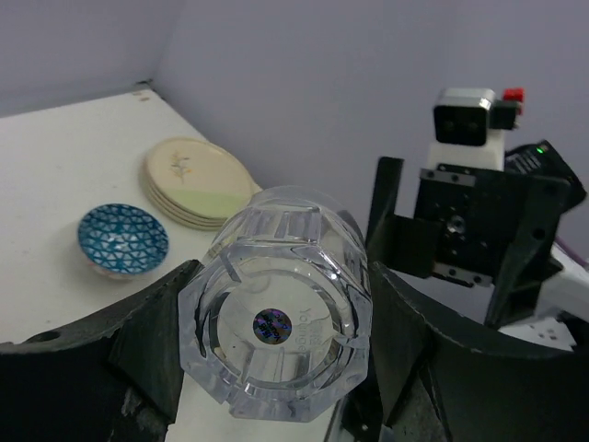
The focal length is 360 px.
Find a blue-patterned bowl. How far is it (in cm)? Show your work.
Location: (123, 241)
Edge pixels: (110, 203), (135, 274)
Size in pixels = sqrt((135 - 110)**2 + (274 - 203)**2) = 75 px
True size ~ 10.7 cm
Depth = focal length * true size / size in pixels = 360 * 10.7 / 75 = 51.4 cm
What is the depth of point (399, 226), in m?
0.315
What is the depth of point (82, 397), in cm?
6.2
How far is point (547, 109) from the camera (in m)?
0.599
